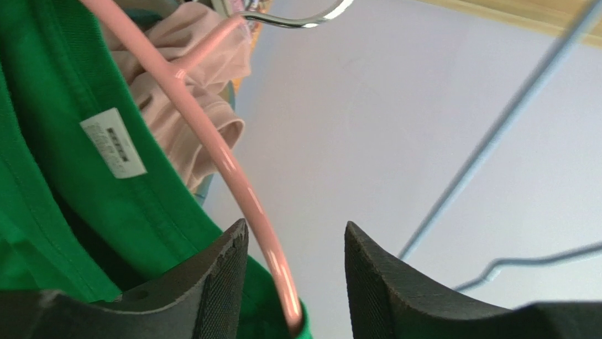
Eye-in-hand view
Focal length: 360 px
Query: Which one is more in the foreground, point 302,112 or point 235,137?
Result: point 235,137
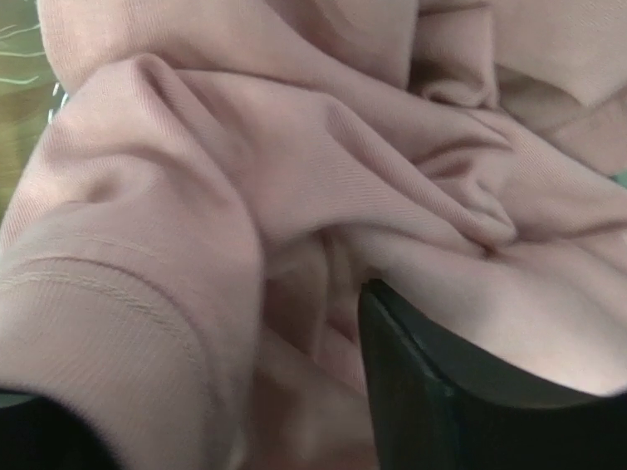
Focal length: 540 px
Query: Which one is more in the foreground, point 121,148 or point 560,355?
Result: point 121,148
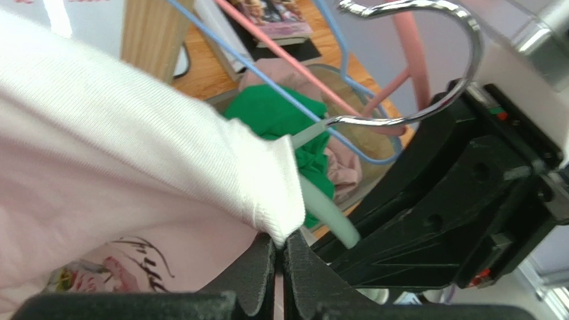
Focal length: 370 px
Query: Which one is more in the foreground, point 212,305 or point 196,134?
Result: point 212,305
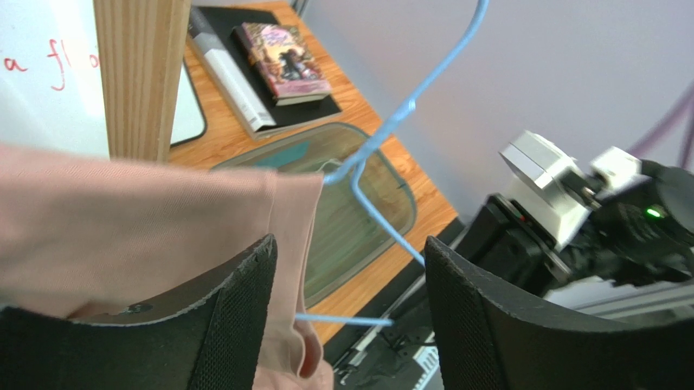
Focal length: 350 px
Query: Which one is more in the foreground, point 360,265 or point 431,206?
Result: point 360,265
